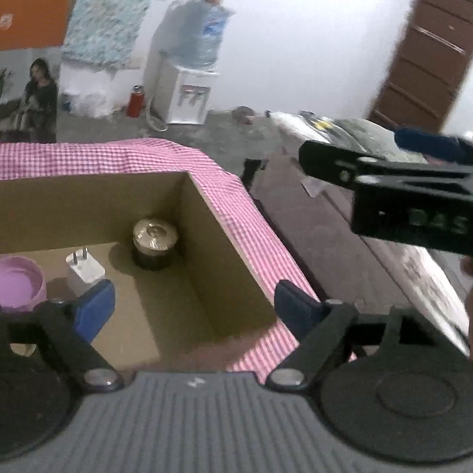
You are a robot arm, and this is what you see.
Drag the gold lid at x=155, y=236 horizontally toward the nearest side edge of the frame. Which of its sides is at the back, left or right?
right
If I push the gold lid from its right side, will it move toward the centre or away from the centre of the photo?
away from the centre
